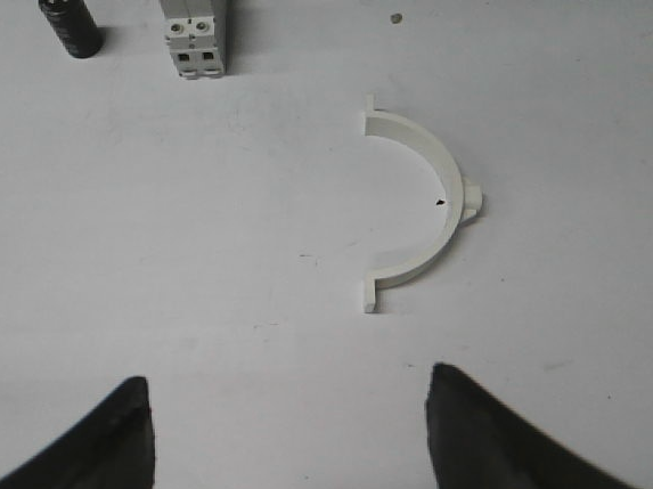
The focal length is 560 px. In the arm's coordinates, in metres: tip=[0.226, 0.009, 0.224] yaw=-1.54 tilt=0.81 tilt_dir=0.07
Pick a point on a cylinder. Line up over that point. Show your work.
Cylinder: pixel (68, 17)
Spot straight below the gripper: (319, 487)
Offset right in the picture: about -0.163 m
Offset up in the picture: about 0.312 m
Picture right, in the arm's axes = (cos(yaw), sin(yaw)) = (cos(-1.54), sin(-1.54)) = (0.031, -1.000)
Picture up, in the arm's axes = (-sin(yaw), cos(yaw)) = (1.000, 0.031)
Move = offset right * picture right + offset up * picture up = -0.163 * (0.031, -1.000) + 0.312 * (1.000, 0.031) = (0.307, 0.173) m
Target = tip + move = (0.226, 0.009) + (0.307, 0.173) = (0.533, 0.182) m
Distance to move = sqrt(0.307^2 + 0.173^2) = 0.352 m
Lined up to begin with (within 0.02 m)? 0.352 >= 0.02, so no
